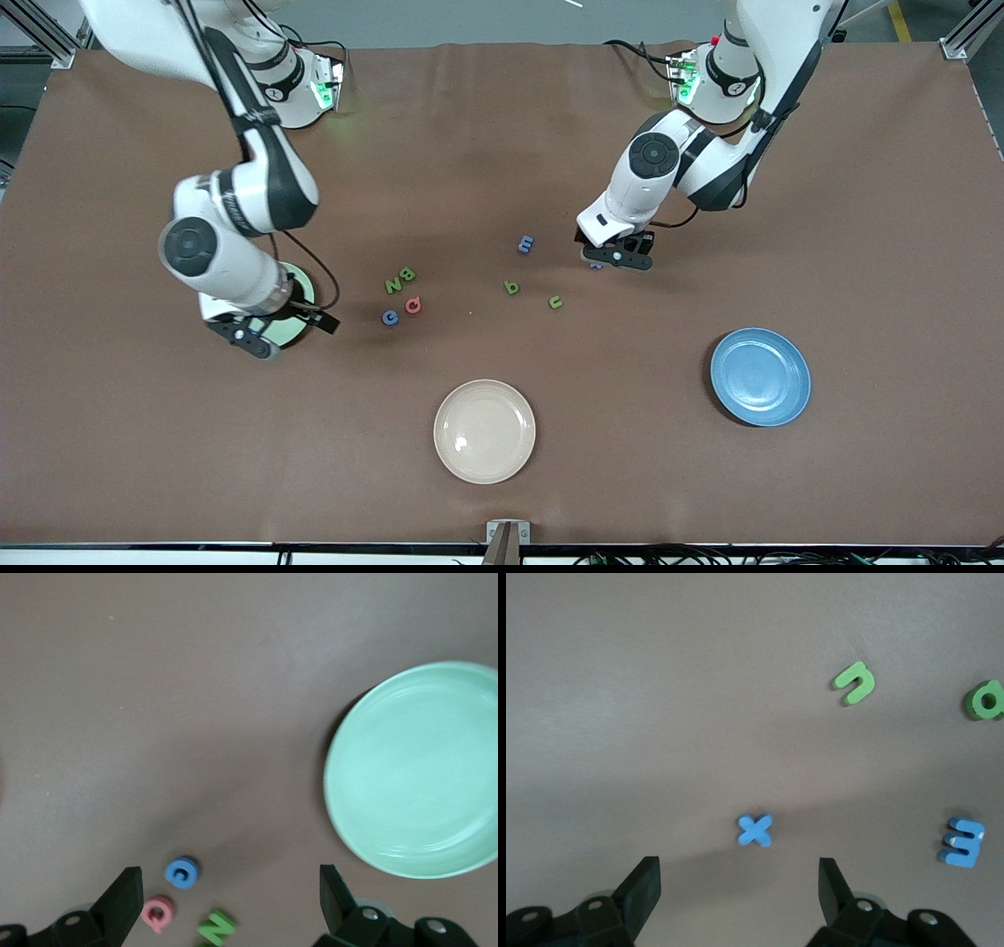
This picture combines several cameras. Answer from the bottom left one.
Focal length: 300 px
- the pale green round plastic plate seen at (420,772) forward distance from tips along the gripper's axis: 13.0 centimetres
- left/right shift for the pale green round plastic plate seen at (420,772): 17.7 centimetres to the right
